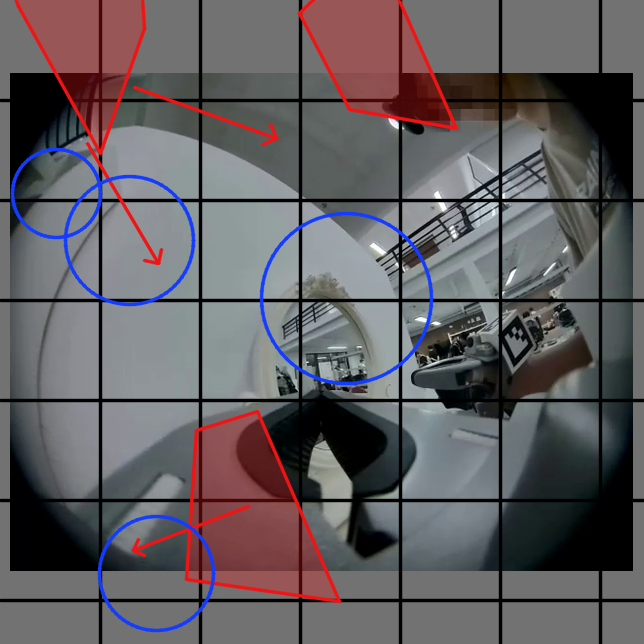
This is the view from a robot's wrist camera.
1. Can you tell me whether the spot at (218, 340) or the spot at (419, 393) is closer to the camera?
spot at (218, 340)
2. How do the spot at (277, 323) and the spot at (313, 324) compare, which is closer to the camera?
spot at (277, 323)
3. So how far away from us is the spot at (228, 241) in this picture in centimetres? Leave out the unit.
51.6
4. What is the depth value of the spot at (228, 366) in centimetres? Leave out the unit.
37.2
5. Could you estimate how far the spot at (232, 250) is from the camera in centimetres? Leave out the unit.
51.5
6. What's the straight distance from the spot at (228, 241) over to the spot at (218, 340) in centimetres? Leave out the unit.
42.5
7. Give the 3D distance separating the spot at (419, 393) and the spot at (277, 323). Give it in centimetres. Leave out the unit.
117.9
